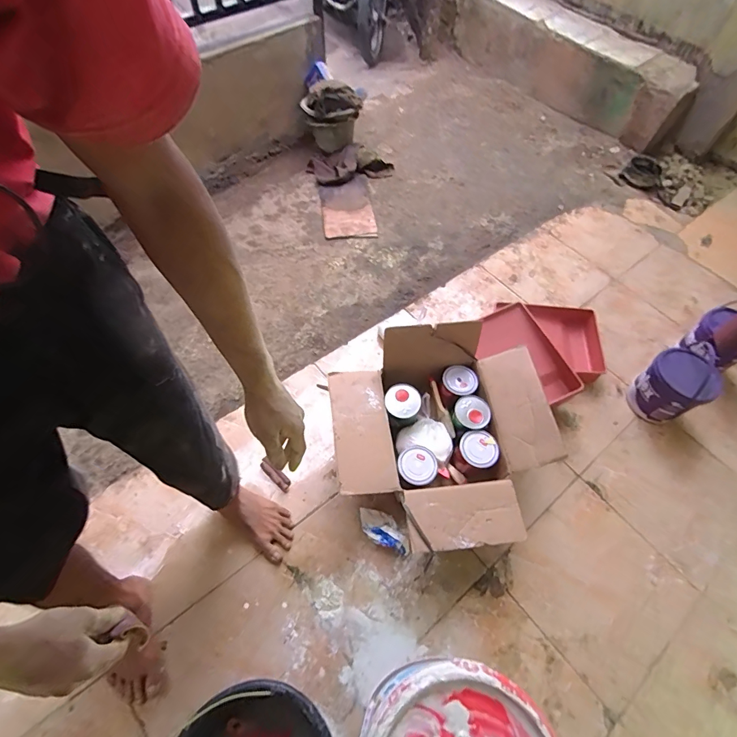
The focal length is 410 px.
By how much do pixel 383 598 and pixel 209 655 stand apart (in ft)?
1.352

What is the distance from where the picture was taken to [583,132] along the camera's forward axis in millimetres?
2274

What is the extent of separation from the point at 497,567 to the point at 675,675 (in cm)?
47.1

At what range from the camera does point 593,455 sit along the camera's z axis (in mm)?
1239

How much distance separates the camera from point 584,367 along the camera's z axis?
53.50 inches

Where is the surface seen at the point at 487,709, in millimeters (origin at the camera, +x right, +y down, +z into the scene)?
(189, 536, 628)

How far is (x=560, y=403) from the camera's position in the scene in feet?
4.231

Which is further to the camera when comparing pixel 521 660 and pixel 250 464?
pixel 250 464

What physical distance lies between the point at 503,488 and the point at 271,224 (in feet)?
4.598

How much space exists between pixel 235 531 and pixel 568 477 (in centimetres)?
95.8

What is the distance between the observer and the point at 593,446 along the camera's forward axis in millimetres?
1251

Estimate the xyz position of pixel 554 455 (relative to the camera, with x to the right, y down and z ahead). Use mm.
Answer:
(467, 217, 1001)

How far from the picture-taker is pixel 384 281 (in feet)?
5.256

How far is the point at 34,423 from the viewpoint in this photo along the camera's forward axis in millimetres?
520

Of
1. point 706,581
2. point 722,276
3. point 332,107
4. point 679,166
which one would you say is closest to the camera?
point 706,581

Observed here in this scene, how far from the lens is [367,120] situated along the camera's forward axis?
226.5 cm

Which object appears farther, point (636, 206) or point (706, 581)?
point (636, 206)

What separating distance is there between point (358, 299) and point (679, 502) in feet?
3.969

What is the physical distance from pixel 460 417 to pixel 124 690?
3.233 ft

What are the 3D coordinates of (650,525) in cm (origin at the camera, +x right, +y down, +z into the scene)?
(80.5, 44.8, 112.6)

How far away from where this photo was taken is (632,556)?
1.083 meters

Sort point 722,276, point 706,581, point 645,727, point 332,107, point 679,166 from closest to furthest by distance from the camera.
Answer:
point 645,727 < point 706,581 < point 722,276 < point 332,107 < point 679,166

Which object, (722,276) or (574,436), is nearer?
(574,436)
